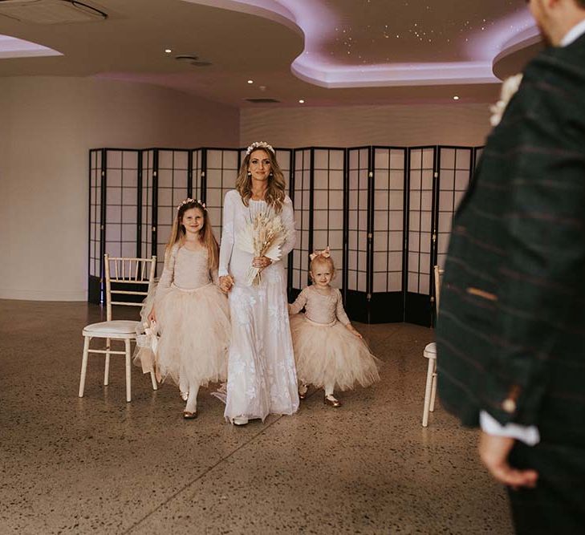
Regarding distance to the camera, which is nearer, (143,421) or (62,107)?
(143,421)

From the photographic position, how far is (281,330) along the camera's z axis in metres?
4.52

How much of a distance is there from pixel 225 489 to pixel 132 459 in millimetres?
618

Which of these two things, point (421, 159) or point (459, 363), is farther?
point (421, 159)

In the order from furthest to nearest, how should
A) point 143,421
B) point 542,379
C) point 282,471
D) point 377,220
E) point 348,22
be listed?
point 377,220 → point 348,22 → point 143,421 → point 282,471 → point 542,379

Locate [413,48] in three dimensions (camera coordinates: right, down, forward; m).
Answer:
(1.37, -2.47, 8.55)

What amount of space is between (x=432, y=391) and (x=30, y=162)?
7.35 m

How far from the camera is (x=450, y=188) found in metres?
8.68

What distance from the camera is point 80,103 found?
10055mm

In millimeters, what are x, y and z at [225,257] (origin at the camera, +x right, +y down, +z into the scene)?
(-398, -62, 4473)

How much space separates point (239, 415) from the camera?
4.30 meters

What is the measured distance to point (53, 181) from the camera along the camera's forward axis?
10172 mm

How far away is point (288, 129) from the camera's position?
42.0 ft

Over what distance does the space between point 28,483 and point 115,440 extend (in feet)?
2.26

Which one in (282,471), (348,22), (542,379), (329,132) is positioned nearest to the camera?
(542,379)

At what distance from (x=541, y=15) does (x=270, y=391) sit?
3585mm

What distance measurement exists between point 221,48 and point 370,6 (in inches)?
69.7

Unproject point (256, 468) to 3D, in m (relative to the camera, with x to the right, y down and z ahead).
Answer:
(-0.17, 0.95, 3.58)

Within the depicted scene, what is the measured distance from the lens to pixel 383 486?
11.1 feet

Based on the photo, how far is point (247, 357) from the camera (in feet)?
14.3

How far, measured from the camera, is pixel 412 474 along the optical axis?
3557 mm

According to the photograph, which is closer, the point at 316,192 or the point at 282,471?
the point at 282,471

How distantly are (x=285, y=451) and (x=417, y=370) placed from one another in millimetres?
2350
